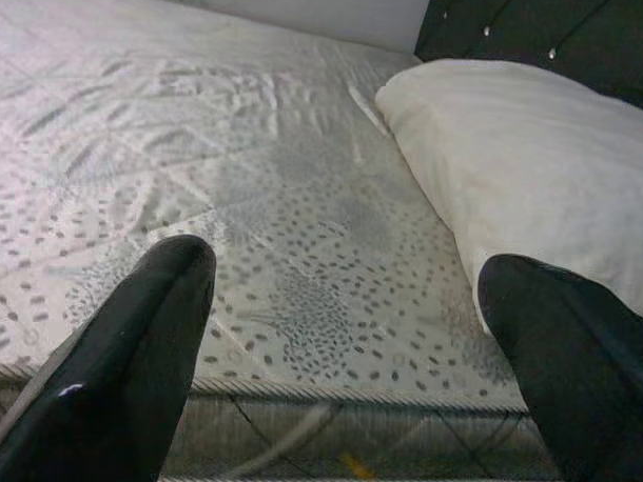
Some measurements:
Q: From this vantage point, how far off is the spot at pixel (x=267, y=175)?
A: approximately 0.535 meters
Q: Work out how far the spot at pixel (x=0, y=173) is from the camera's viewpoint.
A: approximately 0.411 meters
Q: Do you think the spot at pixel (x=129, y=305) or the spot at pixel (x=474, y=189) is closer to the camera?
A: the spot at pixel (x=129, y=305)
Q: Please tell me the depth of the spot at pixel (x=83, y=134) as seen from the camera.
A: approximately 0.510 meters
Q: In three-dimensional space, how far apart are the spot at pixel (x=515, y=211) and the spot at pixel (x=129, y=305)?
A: approximately 0.387 meters
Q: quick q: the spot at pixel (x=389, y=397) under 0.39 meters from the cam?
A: yep
